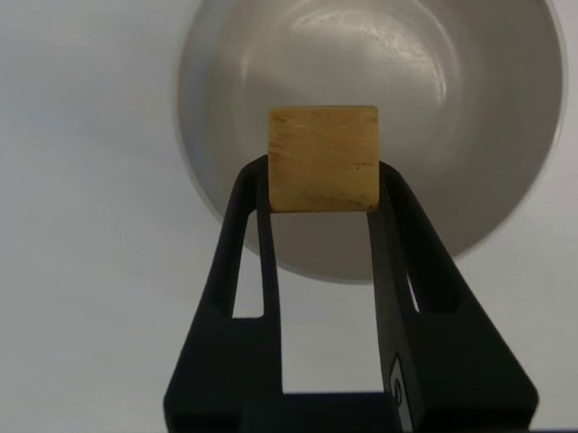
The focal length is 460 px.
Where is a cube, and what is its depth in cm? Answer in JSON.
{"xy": [324, 158], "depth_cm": 11.0}
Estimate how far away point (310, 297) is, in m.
0.219
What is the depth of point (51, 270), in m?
0.228
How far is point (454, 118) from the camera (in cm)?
17.7
